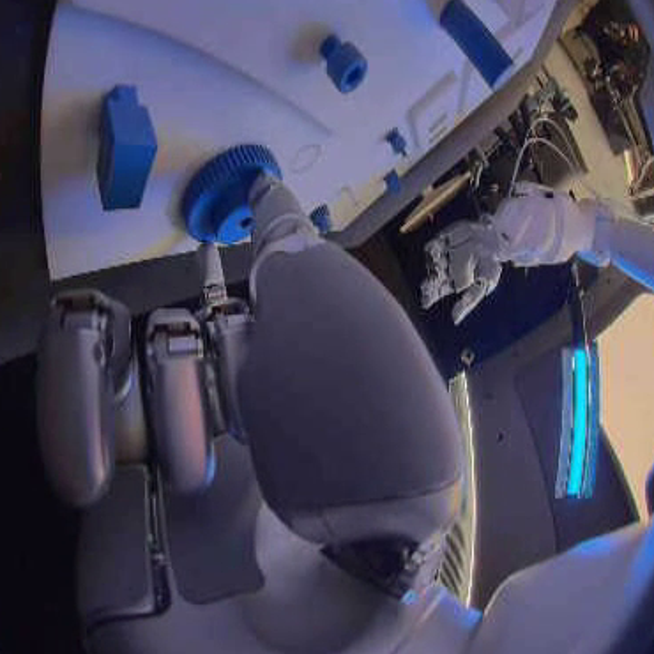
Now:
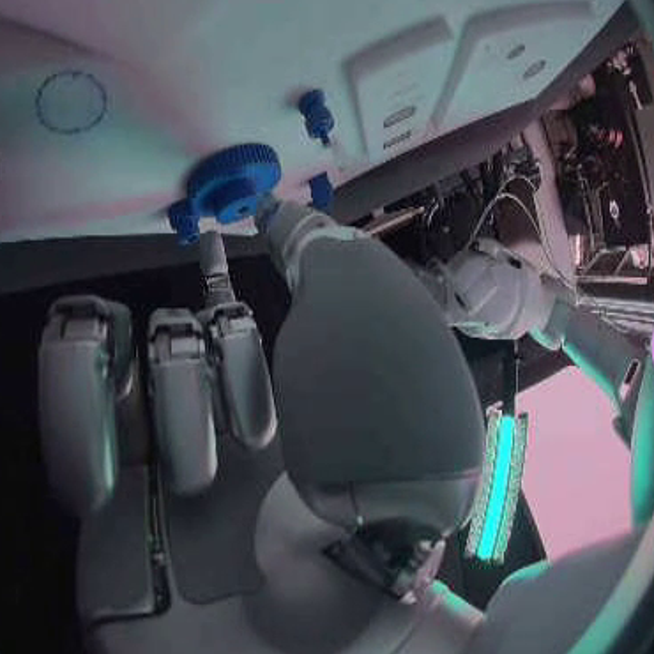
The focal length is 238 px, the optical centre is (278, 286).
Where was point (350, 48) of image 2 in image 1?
[410, 105]
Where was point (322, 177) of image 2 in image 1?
[393, 173]
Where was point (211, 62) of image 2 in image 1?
[358, 132]
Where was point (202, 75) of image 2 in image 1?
[353, 138]
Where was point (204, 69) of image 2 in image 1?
[354, 136]
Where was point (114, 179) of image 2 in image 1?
[297, 197]
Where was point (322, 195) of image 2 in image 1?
[394, 186]
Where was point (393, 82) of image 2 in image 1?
[432, 111]
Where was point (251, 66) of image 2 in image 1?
[371, 129]
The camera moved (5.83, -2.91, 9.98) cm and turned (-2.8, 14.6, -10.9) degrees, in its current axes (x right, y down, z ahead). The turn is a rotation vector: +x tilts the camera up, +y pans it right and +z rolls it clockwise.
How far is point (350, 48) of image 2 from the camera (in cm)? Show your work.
Same point in image 1: (410, 105)
Lens distortion: too large to triangulate
Depth ≈ 7.9 cm
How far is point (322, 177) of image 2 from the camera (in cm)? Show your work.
Same point in image 1: (393, 173)
Lens distortion: too large to triangulate
Depth ≈ 20.5 cm
